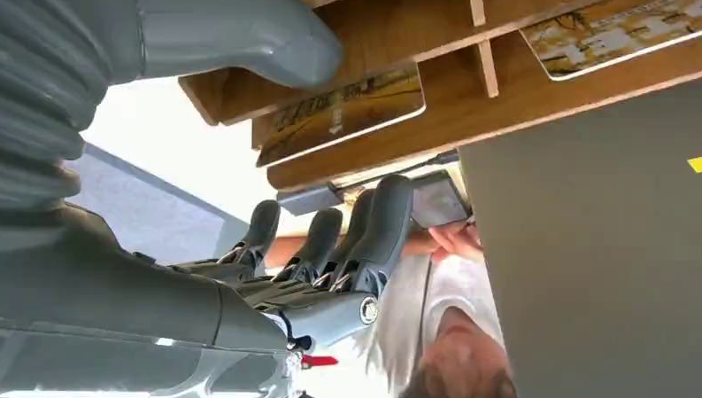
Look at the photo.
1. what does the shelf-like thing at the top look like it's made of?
It looks like it's made of wood.
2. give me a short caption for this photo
robot hand beside a wooden rack
3. distance from camera to the card at (343, 120)? Answer in cm. Roughly is fine.
11cm.
4. Of the surface at (505, 122) and the surface at (194, 167), which sits deeper in the scene?
The surface at (194, 167).
5. Along the viewing direction, how far away is the surface at (503, 215)? Answer in cm. Roughly is fine.
28cm.
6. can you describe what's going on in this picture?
A grey robot hand with several fingers reaches in from the left, close to a wooden structure holding some printed boards or cards. Below it, a person in a light top is partly visible, with part of their face at the bottom edge. A plain grey surface fills much of the right side, and bright light comes in from the left.
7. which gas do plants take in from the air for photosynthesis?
carbon dioxide
